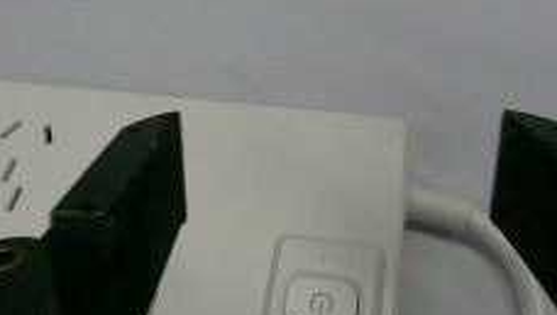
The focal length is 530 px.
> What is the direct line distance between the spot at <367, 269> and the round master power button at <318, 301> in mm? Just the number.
15
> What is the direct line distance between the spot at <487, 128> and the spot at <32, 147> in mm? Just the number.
153
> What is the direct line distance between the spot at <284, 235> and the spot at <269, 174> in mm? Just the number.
20
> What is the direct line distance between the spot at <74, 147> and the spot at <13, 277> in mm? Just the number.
111
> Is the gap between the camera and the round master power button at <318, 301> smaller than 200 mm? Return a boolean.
True
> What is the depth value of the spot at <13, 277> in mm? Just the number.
64
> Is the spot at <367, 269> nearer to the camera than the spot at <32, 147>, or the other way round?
spot at <367, 269>
